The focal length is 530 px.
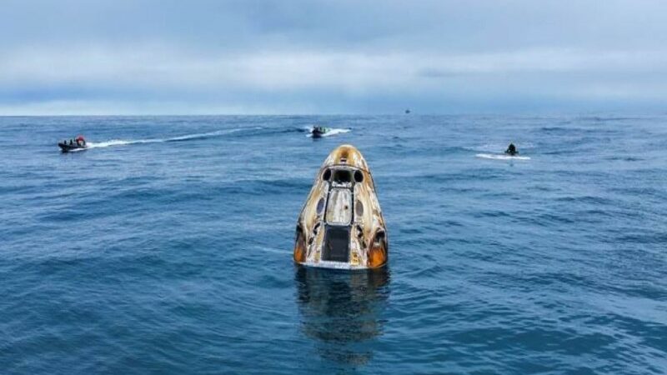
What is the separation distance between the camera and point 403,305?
879 inches

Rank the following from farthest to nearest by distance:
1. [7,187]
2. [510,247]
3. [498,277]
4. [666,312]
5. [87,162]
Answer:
[87,162] → [7,187] → [510,247] → [498,277] → [666,312]

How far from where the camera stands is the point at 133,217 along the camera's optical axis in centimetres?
3819

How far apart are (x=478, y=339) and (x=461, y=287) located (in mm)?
5211

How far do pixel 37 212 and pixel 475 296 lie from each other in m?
34.0

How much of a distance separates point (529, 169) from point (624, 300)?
40549mm

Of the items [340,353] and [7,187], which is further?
[7,187]

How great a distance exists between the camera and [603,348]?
1861cm

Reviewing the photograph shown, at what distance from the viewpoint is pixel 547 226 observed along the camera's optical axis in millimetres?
35469

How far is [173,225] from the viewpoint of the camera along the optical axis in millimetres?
35500

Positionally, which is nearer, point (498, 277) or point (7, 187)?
point (498, 277)

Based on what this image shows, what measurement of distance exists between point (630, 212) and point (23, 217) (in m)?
44.6

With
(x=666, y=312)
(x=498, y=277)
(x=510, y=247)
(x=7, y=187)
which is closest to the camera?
(x=666, y=312)

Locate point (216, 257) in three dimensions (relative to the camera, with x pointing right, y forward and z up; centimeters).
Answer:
(-633, 2875, -381)

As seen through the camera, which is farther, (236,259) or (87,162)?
(87,162)

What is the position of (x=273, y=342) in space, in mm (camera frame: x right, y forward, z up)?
(-2153, 18938, -5537)

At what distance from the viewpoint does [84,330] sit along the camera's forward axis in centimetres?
1991

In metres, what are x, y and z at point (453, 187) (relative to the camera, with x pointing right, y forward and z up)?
(11.23, 49.94, -0.04)

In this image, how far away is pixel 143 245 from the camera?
101 feet

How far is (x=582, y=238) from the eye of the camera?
32219 mm

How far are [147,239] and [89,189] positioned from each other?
70.7 feet

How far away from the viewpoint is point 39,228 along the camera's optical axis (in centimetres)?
3550

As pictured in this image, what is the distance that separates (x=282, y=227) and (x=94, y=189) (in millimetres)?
24109
